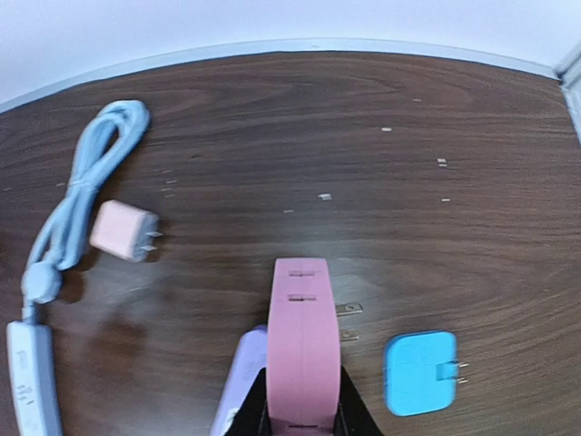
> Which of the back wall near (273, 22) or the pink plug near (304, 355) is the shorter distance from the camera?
pink plug
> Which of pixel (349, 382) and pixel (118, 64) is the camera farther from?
pixel (118, 64)
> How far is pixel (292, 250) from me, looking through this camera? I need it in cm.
24.2
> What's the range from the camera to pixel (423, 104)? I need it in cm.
27.0
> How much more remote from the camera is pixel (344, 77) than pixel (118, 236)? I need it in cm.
5.8
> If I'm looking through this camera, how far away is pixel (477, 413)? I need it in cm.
19.9
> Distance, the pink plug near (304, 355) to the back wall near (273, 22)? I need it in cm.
32.5
